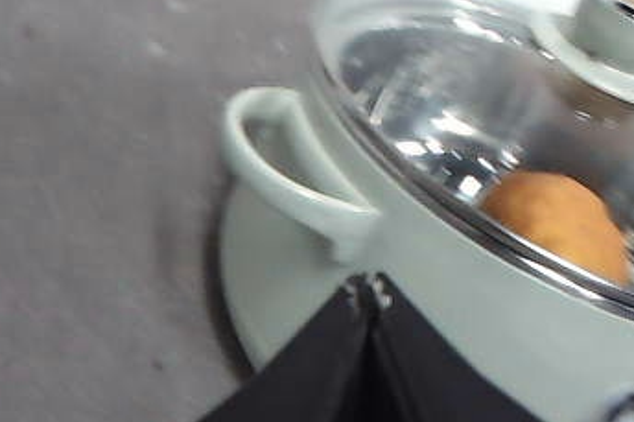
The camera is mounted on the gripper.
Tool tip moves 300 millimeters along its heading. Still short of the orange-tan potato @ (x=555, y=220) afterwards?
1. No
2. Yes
1.
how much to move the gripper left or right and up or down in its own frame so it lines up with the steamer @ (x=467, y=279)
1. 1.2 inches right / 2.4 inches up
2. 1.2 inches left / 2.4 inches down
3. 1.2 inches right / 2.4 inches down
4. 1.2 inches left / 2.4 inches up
3.
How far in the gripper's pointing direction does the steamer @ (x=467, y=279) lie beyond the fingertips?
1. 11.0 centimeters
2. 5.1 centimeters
1.
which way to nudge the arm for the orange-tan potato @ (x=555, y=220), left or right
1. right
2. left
1.
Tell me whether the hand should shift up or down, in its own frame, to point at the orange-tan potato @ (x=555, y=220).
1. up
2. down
2.
